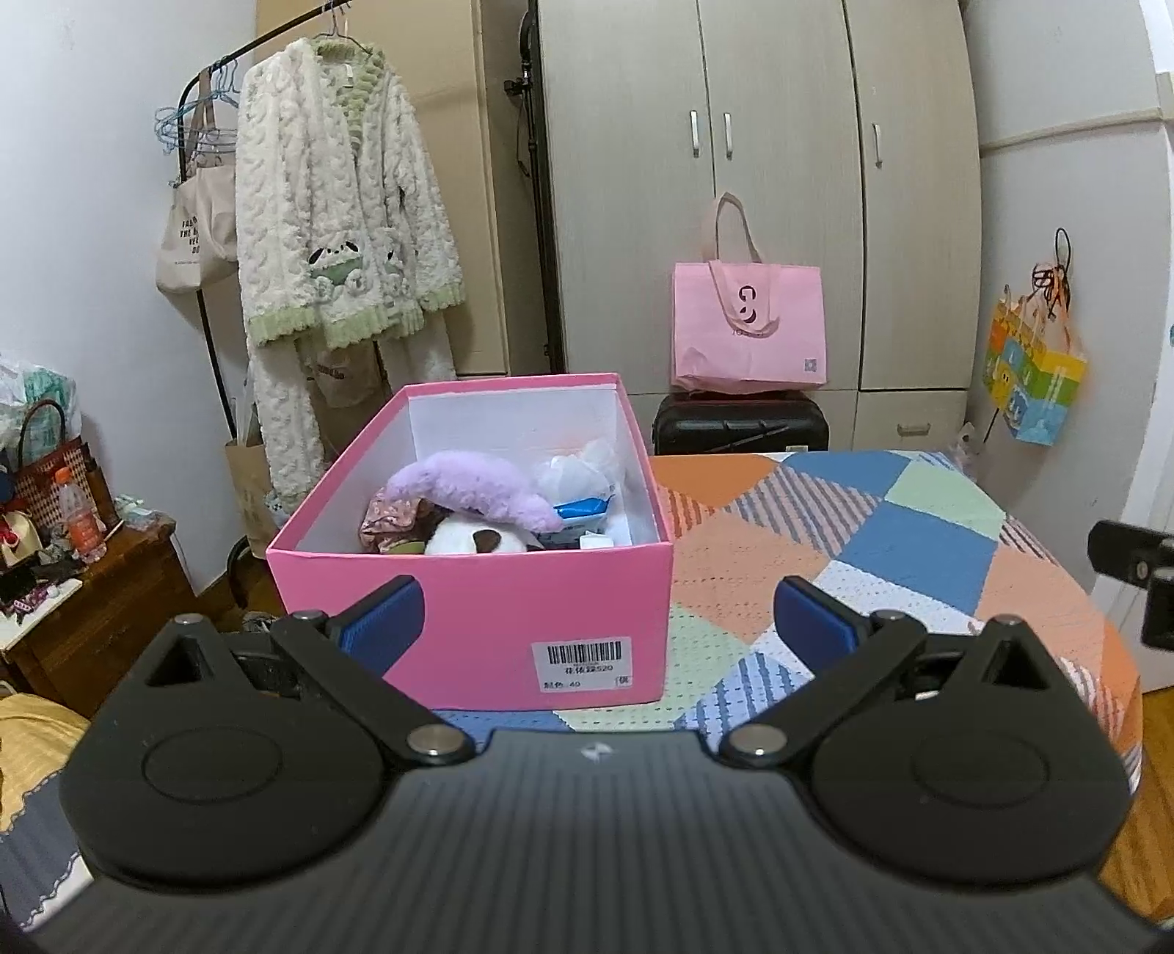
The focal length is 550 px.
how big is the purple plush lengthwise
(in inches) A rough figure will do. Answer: 3 in.
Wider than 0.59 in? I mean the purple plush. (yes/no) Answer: Yes.
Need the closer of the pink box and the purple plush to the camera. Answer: The pink box.
